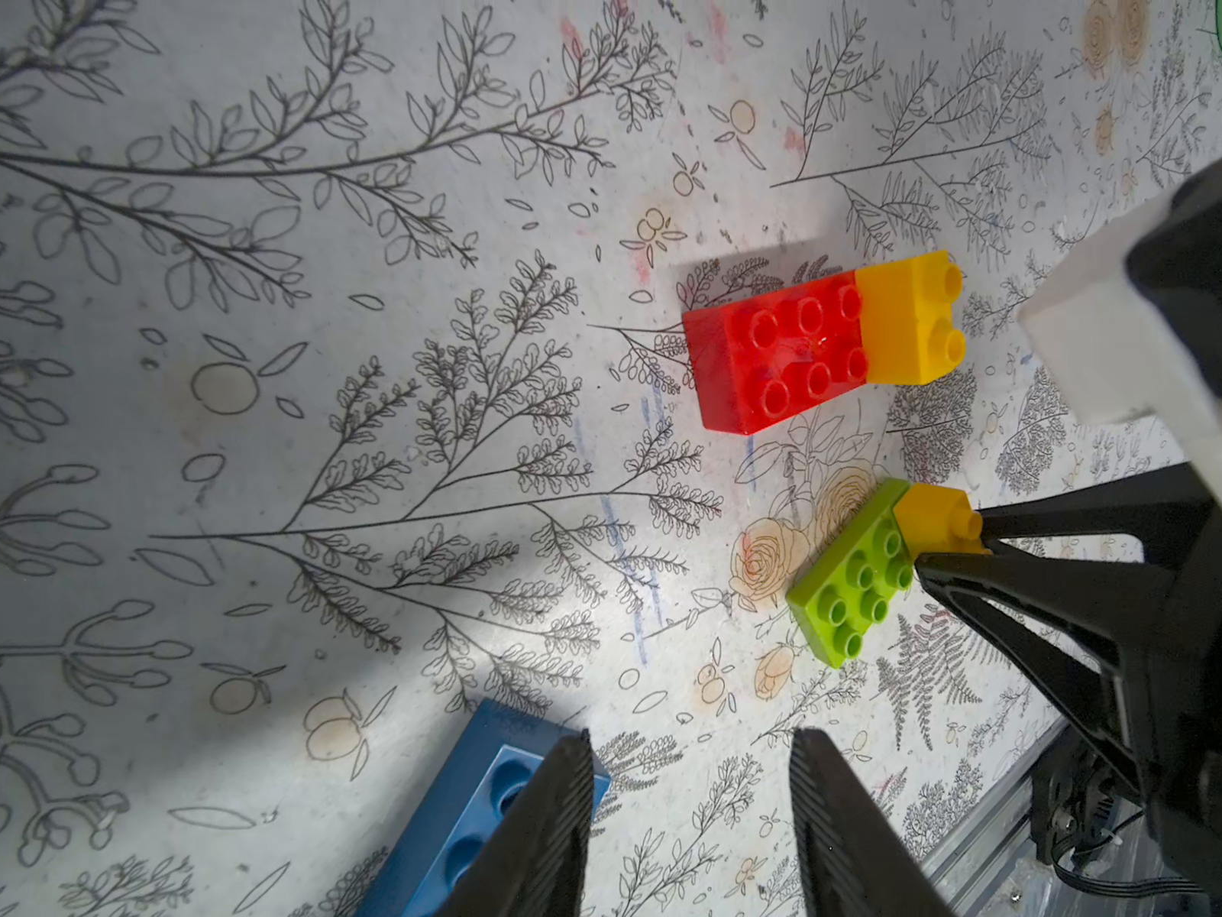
Question: Because of the lime-green studded brick at pixel (861, 571), which side of the frame is the risky lane, right or left?
Answer: Right

Question: A crop window starts centred on the image; to move it farther from the lime-green studded brick at pixel (861, 571), should it slide left or right?
Answer: Left

Question: With a depth crop keeping only points farther than some threshold, which of the blue brick at pixel (504, 743) or the lime-green studded brick at pixel (861, 571) could be kept while the other is removed?
Answer: The lime-green studded brick

Question: If a bug swapped left and right in a detector, which object would it wrongly call the right one, the red rectangular plastic brick at pixel (779, 358) or the blue brick at pixel (504, 743)?
Answer: The blue brick

Question: If the red rectangular plastic brick at pixel (779, 358) started tipping sideways toward the blue brick at pixel (504, 743), which side of the red rectangular plastic brick at pixel (779, 358), right or left as the camera sees it, would need a brace?
Answer: Left

Question: Treated as a south-up map, would the red rectangular plastic brick at pixel (779, 358) lie to the north of the blue brick at pixel (504, 743)?
Answer: No

